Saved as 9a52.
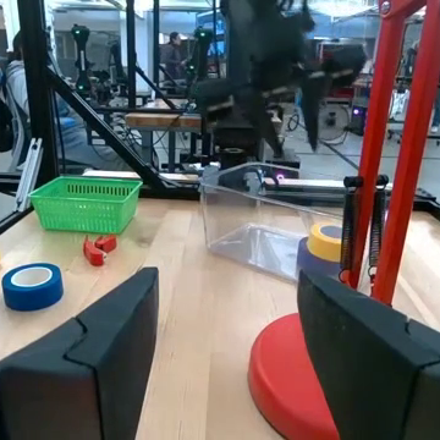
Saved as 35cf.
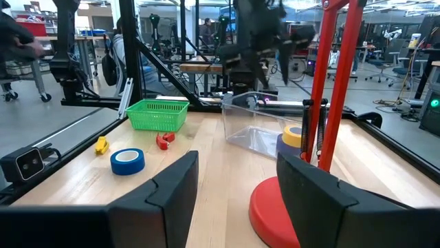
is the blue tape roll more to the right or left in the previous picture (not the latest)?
left
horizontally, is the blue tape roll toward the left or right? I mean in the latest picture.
left
